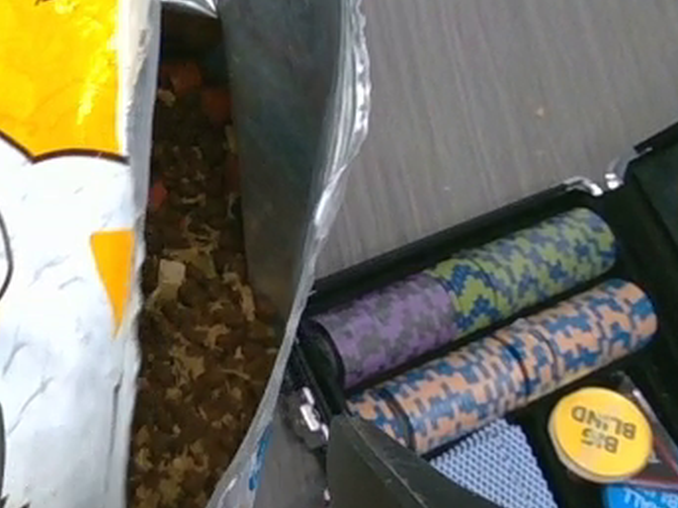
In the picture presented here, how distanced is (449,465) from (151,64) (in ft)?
0.998

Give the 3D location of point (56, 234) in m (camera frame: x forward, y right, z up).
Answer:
(0.171, -0.058, 0.004)

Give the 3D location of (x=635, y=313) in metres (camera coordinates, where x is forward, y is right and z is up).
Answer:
(0.474, 0.148, -0.032)

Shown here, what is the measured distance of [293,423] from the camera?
0.419 m

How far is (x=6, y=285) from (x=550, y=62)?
18.34 inches

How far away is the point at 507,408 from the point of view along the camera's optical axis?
1.426 ft

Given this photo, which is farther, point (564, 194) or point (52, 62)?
point (564, 194)

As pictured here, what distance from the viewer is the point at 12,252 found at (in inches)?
6.92

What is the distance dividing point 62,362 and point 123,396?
16 mm

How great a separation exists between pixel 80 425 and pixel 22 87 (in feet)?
0.246

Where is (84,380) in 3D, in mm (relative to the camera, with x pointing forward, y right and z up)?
(161, -50, -25)

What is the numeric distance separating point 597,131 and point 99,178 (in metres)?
0.456

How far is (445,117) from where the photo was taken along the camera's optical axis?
53.4cm

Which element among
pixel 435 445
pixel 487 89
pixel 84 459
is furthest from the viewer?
pixel 487 89

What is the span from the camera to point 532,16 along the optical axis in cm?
58.6

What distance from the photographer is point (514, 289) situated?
0.454m

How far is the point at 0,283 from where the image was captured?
0.177 metres

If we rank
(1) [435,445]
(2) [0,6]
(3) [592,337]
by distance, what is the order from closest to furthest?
1. (2) [0,6]
2. (1) [435,445]
3. (3) [592,337]

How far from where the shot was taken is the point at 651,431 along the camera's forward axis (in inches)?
19.00

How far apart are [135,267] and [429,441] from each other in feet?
0.897

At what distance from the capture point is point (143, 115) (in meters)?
0.171

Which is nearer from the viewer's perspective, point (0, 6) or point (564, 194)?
point (0, 6)

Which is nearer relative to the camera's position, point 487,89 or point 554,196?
point 554,196
